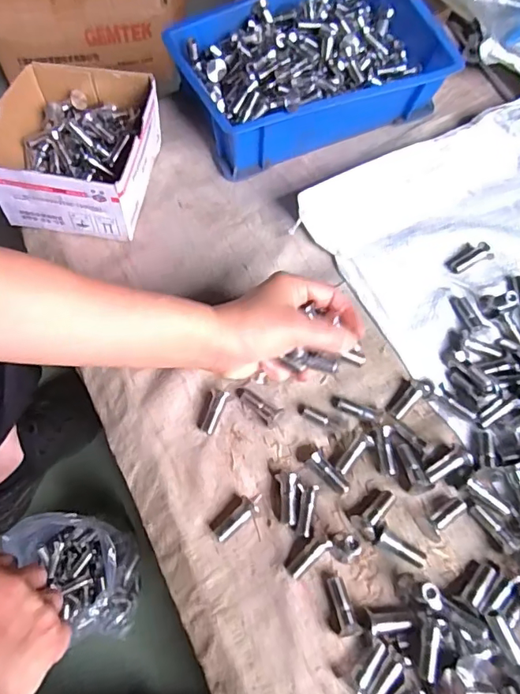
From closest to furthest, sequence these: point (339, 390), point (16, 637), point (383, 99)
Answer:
point (16, 637) → point (339, 390) → point (383, 99)

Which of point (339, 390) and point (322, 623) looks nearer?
point (322, 623)

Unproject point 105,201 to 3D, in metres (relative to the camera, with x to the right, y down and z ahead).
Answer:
(-0.136, -0.129, 0.433)

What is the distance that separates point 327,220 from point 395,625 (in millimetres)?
330

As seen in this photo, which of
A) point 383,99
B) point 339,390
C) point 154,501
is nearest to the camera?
point 154,501

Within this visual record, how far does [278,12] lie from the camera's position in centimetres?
53.7

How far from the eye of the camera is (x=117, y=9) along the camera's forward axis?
0.896 m

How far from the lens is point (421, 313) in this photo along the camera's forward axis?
47.2 centimetres

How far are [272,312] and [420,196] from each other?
0.854 feet

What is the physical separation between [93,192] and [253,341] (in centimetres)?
20.0

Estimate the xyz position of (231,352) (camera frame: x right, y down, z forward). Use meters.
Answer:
(-0.021, 0.003, 0.362)

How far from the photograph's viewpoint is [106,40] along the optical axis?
94.3cm

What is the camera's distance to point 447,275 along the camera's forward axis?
492mm

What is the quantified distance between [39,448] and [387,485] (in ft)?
1.368

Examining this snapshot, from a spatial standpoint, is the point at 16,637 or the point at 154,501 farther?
the point at 154,501

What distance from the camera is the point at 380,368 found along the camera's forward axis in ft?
1.473

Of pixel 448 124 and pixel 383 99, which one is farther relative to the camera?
pixel 448 124

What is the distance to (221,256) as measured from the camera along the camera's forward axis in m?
0.489

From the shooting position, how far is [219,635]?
1.195 ft

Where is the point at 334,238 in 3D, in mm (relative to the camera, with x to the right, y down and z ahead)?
(70, -106, 496)

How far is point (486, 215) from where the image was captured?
52.3 centimetres

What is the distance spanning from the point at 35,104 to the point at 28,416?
0.375m

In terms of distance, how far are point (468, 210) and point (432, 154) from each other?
70 mm
